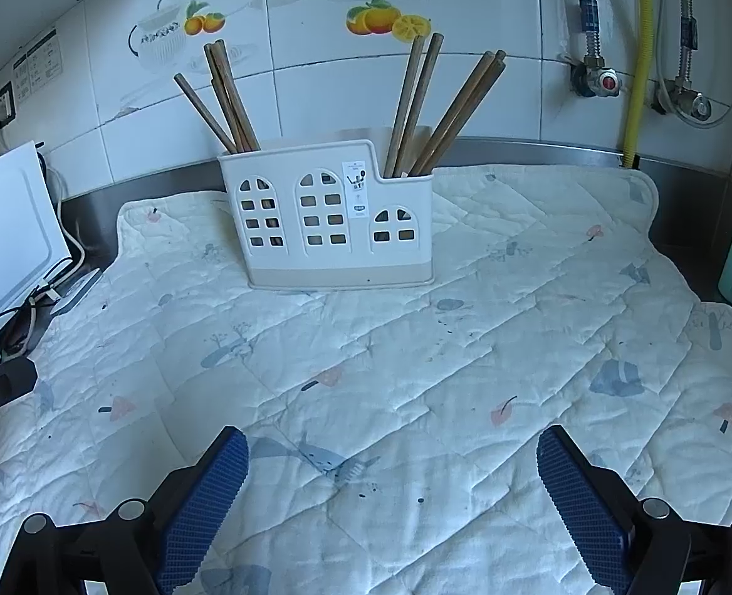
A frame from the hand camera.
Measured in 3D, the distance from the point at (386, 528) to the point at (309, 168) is 0.273 meters.
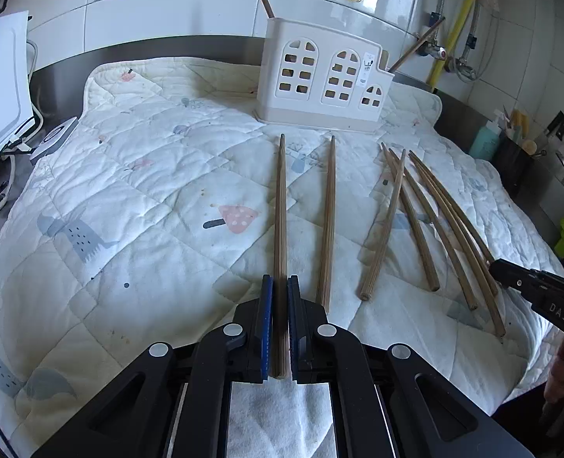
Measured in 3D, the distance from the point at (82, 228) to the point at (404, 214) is 0.257 meters.
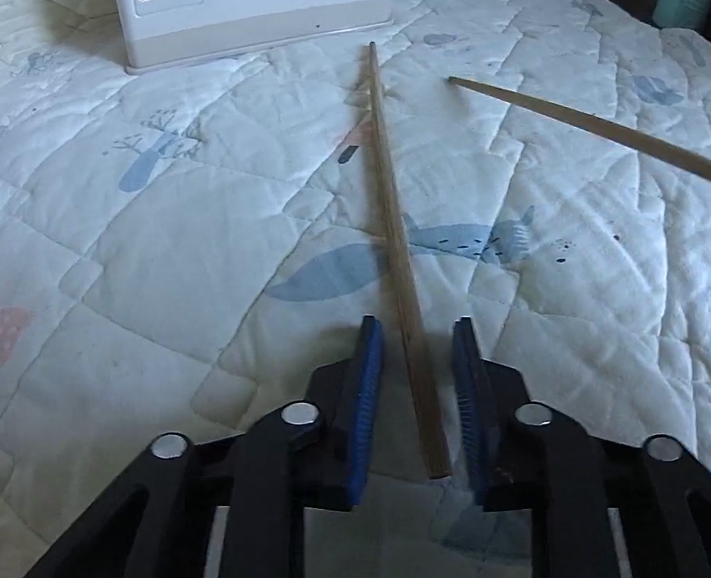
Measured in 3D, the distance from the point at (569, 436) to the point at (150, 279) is 0.134 meters.
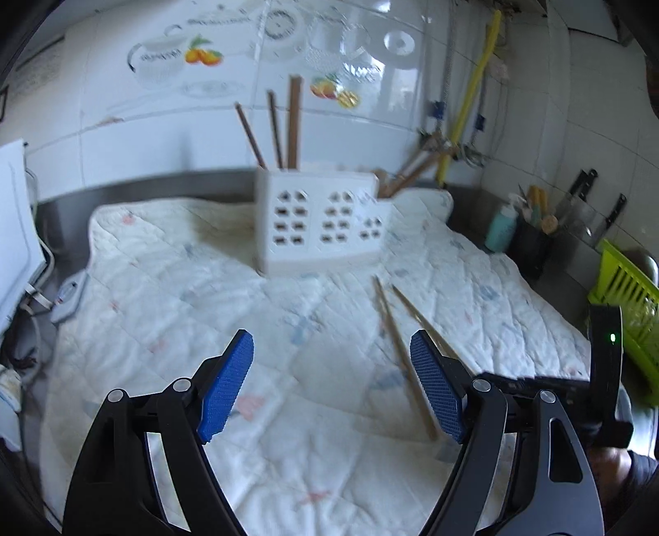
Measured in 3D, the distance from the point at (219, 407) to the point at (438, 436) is 0.189 meters.
